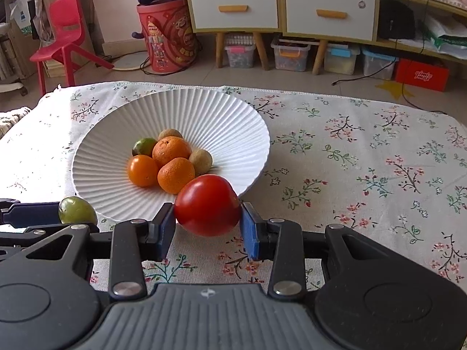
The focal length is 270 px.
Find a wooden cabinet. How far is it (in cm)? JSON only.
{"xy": [282, 3], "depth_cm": 92.2}
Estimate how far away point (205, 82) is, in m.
1.17
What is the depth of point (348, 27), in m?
0.89
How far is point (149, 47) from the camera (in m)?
1.26
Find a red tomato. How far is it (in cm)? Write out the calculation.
Position in the image: (207, 204)
Opposite edges: (180, 224), (234, 191)
Size in the image = sqrt((234 - 180)**2 + (224 - 191)**2) = 63 px
Actual size ~ 3.1 cm
Distance = focal length * actual size / size in the image = 270 * 3.1 / 63 = 13.3 cm
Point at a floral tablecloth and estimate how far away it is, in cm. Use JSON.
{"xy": [373, 154], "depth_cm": 28.4}
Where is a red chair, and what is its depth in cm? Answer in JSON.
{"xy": [67, 36], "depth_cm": 130.0}
